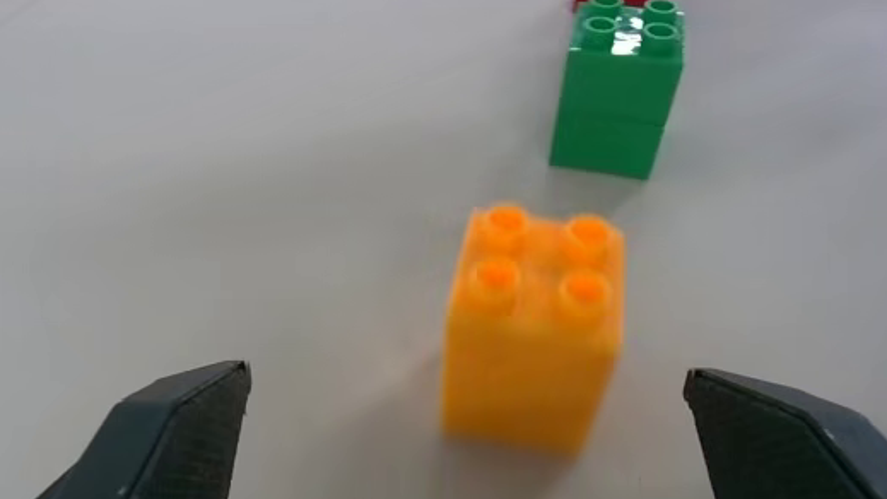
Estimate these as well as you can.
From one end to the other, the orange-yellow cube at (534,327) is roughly 0.051m.
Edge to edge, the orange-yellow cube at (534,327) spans 0.034m.
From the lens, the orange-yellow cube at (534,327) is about 0.131m away.
